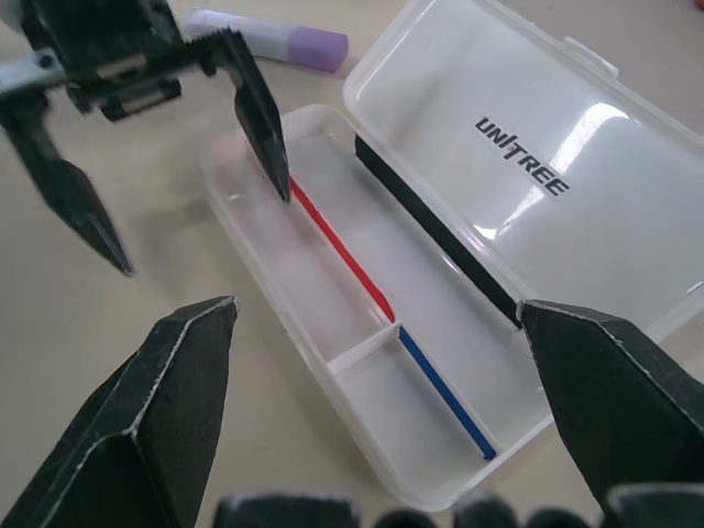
(1) What's the depth of the spot at [32, 118] in this frame?
A) 2.8 in
B) 1.9 in
C) 4.2 in
D) 6.2 in
Solution: D
(2) between the spot at [294, 64] and the spot at [255, 66] which is further from camera
A) the spot at [255, 66]
B) the spot at [294, 64]
Solution: B
(3) I'm trying to figure out if the spot at [312, 48] or the spot at [420, 221] is closer to the camera. Which?
A) the spot at [312, 48]
B) the spot at [420, 221]
Solution: B
(4) Which is farther away in this picture, the spot at [503, 275] or the spot at [352, 427]?
A) the spot at [503, 275]
B) the spot at [352, 427]
Solution: A
(5) In three-dimensional space, how far apart are the spot at [503, 275] and the spot at [294, 64]?
A) 15.6 in
B) 2.0 in
C) 3.9 in
D) 7.8 in
Solution: D
